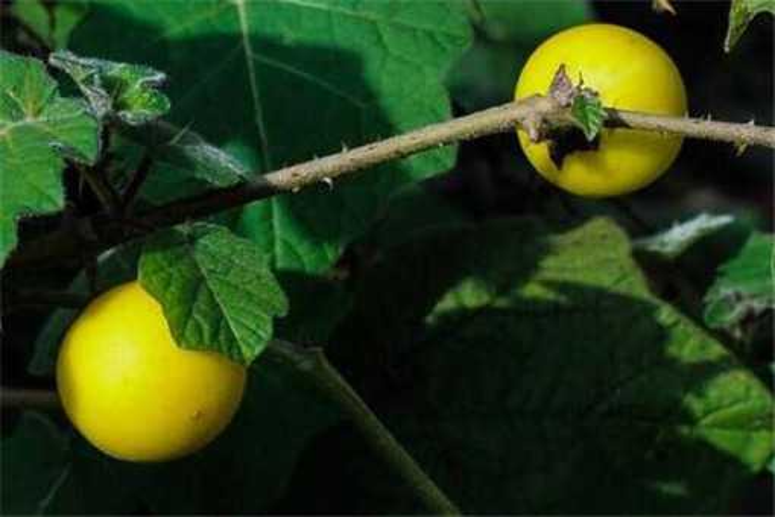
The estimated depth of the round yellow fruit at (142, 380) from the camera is 39 cm.
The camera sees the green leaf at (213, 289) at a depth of 39 cm.
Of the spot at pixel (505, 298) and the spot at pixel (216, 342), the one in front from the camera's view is the spot at pixel (216, 342).
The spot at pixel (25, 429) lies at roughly 51 cm from the camera.
